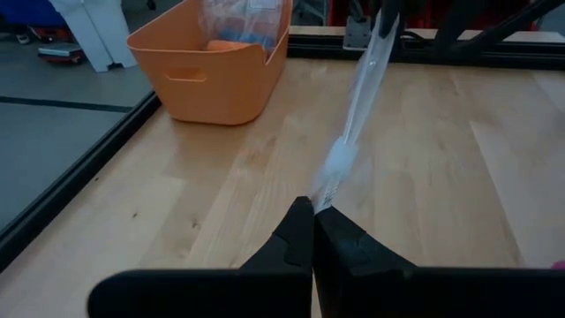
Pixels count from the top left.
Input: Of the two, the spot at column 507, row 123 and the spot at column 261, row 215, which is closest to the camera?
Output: spot at column 261, row 215
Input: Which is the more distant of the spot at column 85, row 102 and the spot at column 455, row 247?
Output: spot at column 85, row 102
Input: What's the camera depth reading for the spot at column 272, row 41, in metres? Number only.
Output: 0.512
